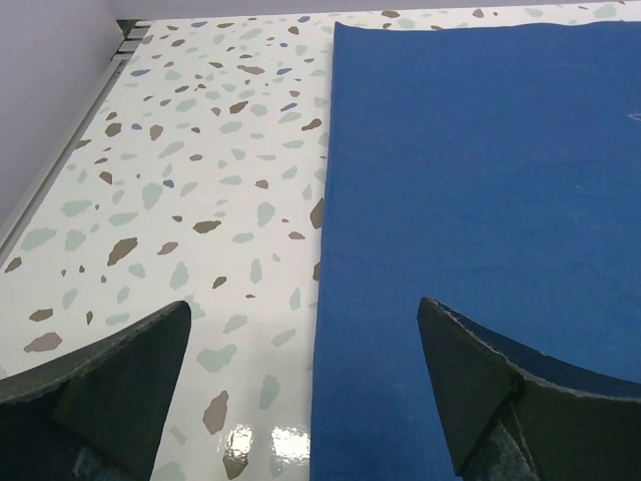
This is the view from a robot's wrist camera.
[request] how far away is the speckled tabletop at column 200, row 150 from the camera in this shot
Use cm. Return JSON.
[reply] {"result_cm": 31.7}
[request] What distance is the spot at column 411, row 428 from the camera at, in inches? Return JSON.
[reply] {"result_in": 7.3}
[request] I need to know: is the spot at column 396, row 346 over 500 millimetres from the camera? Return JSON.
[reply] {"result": false}
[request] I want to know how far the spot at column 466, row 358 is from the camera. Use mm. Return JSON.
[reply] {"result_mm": 103}
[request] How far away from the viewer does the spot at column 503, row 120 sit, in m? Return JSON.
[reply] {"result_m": 0.307}
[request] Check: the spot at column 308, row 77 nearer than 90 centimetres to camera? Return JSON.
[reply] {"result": true}
